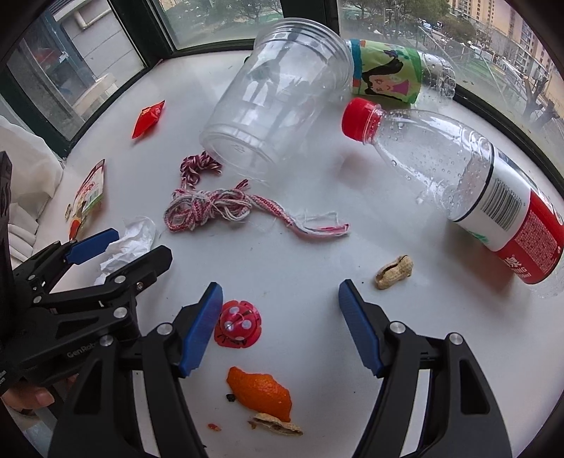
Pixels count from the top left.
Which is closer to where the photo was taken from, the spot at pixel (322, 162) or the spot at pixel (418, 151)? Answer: Pretty sure it's the spot at pixel (418, 151).
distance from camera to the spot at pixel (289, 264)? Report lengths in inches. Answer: That's 5.3in.
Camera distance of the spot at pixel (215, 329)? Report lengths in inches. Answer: About 4.9in from the camera.
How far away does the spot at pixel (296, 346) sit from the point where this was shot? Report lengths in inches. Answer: The depth is 4.5in.
